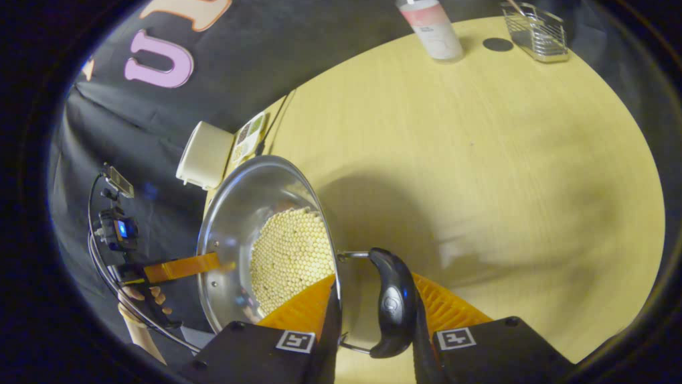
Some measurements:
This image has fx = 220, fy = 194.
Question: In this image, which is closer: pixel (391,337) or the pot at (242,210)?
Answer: Pixel (391,337) is the nearer one.

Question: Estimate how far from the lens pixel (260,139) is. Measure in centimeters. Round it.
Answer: I'd estimate 53 cm.

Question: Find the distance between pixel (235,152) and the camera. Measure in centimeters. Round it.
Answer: Roughly 60 cm.

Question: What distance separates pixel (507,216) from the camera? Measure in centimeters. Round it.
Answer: That's 15 cm.

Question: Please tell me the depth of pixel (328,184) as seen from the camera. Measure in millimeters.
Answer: I'd say 316 mm.

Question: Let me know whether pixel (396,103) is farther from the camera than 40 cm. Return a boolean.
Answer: False

